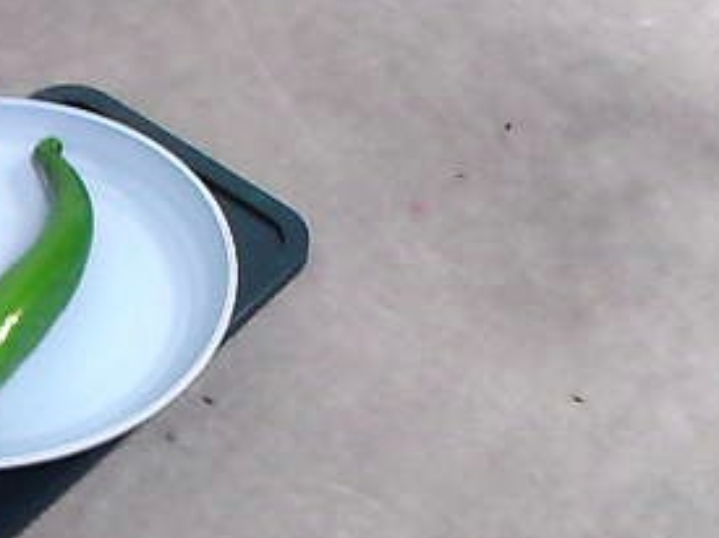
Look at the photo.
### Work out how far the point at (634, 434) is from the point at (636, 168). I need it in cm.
18.3 cm or so.

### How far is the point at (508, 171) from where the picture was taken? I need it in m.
Its depth is about 0.633 m.

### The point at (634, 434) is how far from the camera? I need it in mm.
It's roughly 525 mm from the lens.

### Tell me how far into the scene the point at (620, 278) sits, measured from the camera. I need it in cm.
Its depth is about 59.2 cm.

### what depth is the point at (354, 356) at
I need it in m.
Looks like 0.533 m.

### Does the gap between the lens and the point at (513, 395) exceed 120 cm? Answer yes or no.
No

